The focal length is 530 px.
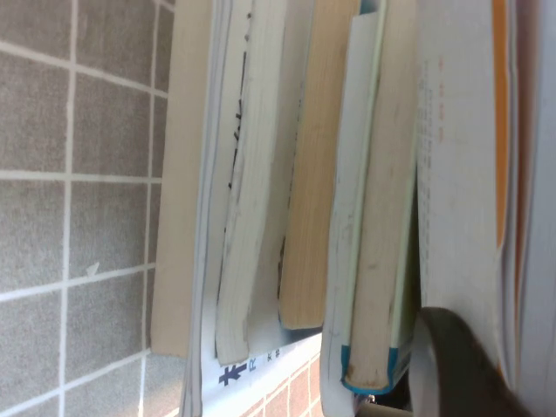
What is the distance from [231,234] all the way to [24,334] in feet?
0.280

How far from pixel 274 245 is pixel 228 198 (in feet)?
0.099

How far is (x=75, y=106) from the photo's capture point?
202 mm

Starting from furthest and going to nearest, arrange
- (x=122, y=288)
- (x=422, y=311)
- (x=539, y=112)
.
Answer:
(x=122, y=288), (x=422, y=311), (x=539, y=112)

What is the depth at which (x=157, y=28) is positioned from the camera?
0.798 feet

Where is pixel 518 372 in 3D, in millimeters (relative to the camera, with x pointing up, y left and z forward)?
(-27, -39, 86)

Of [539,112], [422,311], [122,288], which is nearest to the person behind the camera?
[539,112]

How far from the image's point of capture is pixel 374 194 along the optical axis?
21.1 centimetres

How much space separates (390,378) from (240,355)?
2.39 inches

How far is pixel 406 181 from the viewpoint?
208mm

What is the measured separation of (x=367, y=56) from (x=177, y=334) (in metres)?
0.152

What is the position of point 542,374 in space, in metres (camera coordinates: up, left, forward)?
(-0.026, -0.042, 0.084)

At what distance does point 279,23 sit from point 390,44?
0.047 meters

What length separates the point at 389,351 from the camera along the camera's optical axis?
205 millimetres

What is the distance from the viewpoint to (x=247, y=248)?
219 mm

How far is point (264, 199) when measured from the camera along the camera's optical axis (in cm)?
22.0

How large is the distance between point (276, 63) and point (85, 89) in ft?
0.254

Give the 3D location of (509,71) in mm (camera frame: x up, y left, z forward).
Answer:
(23, -38, 88)

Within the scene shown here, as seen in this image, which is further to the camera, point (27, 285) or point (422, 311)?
point (27, 285)

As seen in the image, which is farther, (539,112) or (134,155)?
(134,155)

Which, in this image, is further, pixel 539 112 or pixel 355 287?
pixel 355 287

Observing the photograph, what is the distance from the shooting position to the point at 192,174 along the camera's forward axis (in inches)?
9.78

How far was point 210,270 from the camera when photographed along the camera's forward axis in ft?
0.722
